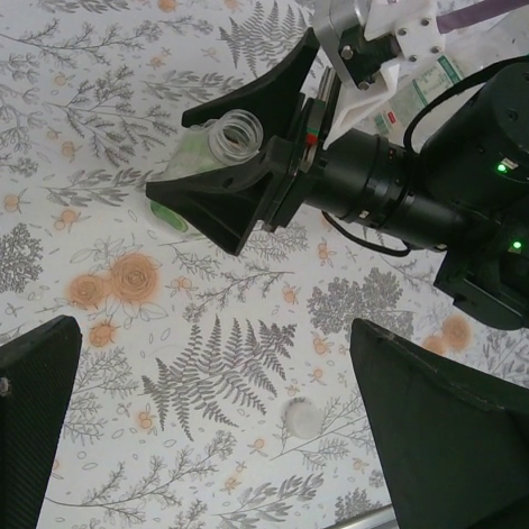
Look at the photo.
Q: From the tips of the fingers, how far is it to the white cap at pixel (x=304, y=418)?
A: The white cap at pixel (x=304, y=418) is 11.7 in away.
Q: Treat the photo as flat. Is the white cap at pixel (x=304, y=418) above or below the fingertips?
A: The white cap at pixel (x=304, y=418) appears below the fingertips in the photo.
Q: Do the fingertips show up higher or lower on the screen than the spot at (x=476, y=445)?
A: The fingertips are higher in the photo.
